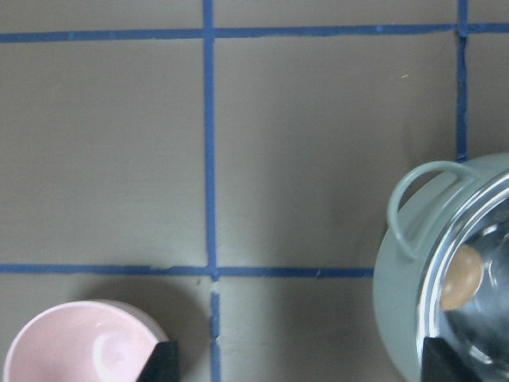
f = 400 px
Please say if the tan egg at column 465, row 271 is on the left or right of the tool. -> Hmm, right.
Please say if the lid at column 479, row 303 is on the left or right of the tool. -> Hmm, right.
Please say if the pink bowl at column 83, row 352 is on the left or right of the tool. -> Hmm, left.
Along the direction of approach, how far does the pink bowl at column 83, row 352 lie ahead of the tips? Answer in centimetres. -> Still 22.0 centimetres.
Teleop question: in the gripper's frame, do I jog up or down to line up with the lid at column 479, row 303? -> In the end effector's frame, pointing straight at the lid at column 479, row 303 requires the gripper to move down.
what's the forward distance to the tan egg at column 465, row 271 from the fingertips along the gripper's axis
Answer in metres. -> Around 0.152 metres to go.
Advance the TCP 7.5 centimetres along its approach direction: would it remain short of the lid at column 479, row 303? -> Yes.
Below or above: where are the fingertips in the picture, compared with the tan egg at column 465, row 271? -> The fingertips appear below the tan egg at column 465, row 271 in the picture.
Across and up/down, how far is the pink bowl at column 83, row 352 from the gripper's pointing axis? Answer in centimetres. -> It's 19.4 centimetres to the left and 11.1 centimetres down.
